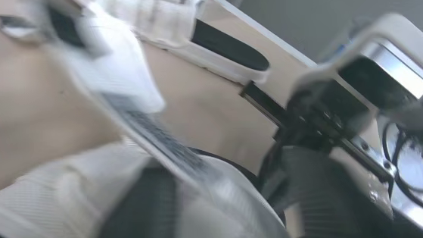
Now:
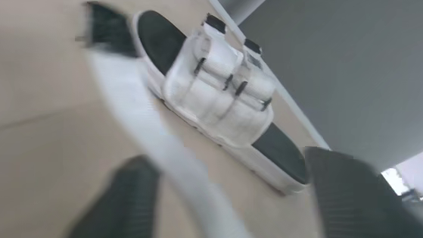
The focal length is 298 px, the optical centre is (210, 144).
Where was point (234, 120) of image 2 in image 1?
[164, 19]
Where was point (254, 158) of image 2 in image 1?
[200, 54]
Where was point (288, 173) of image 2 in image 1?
[238, 61]
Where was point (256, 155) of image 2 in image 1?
[200, 50]
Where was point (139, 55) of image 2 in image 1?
out of view
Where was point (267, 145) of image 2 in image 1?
[212, 43]
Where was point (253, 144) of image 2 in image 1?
[192, 40]
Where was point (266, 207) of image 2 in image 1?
[220, 91]
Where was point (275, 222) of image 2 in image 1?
[229, 101]
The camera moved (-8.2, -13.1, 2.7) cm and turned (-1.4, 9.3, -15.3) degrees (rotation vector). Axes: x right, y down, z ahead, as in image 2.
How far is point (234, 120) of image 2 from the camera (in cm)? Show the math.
Same point in image 1: (164, 19)
Lens distortion: small
With the camera's turn undone = (164, 19) rotated by (1.4, -9.3, 15.3) degrees = (150, -8)
Shift in y = -8 - 120 = -128 px
Pixels from centre = -8 - 144 = -152 px
Depth = (focal length * move down - pixels from centre * move ahead) / shift = (298 * (-13.1) - (-152) * 2.7) / (-128) = (-3903.8 - (-410.4)) / (-128) = -3493.4 / (-128) = 27.3 cm
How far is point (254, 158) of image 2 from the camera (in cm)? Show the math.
Same point in image 1: (200, 54)
Lens distortion: small
With the camera's turn undone = (200, 54) rotated by (1.4, -9.3, 15.3) degrees = (177, 39)
Shift in y = 39 - 158 = -119 px
Pixels from centre = 39 - 144 = -105 px
Depth = (focal length * move down - pixels from centre * move ahead) / shift = (298 * (-13.1) - (-105) * 2.7) / (-119) = (-3903.8 - (-283.5)) / (-119) = -3620.3 / (-119) = 30.4 cm
